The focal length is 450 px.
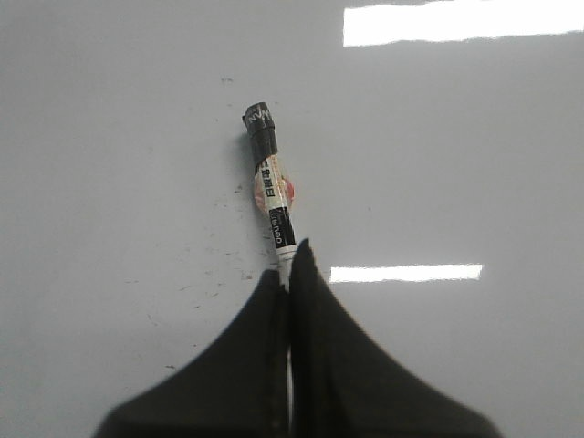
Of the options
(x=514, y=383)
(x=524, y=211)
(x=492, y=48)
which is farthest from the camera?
(x=492, y=48)

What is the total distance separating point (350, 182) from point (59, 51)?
0.263 metres

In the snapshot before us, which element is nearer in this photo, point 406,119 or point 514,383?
point 514,383

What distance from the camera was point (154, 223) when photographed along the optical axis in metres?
0.342

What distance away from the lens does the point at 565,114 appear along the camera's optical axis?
35.0 cm

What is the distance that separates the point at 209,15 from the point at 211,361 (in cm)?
35.6

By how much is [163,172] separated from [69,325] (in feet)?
0.426

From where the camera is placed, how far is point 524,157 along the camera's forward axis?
1.130 ft

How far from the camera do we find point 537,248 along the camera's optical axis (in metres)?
0.329

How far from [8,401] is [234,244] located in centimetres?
19.0

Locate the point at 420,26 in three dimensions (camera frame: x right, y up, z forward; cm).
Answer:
(10.4, 14.2, 36.9)

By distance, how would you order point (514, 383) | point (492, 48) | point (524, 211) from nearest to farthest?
point (514, 383), point (524, 211), point (492, 48)

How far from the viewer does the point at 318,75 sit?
0.363 meters

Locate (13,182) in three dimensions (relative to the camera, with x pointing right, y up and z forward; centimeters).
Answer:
(-21.7, 1.3, 35.1)

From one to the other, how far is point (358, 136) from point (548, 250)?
16.2 centimetres

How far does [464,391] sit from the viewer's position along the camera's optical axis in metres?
0.310

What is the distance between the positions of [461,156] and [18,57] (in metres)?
0.367

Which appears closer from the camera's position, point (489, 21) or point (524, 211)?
point (524, 211)

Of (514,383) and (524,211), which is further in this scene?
(524,211)

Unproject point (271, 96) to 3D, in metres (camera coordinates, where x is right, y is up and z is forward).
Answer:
(-0.017, 0.083, 0.361)

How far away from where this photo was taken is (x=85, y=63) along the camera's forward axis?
0.371m

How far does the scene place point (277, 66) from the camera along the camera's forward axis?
36.6 centimetres

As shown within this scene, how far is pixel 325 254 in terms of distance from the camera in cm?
33.3
